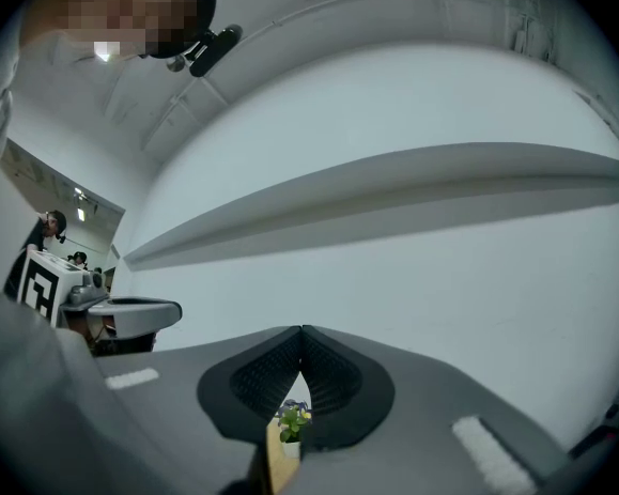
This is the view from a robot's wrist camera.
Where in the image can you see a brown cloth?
I can't find the brown cloth in this picture.
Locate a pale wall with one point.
(438,295)
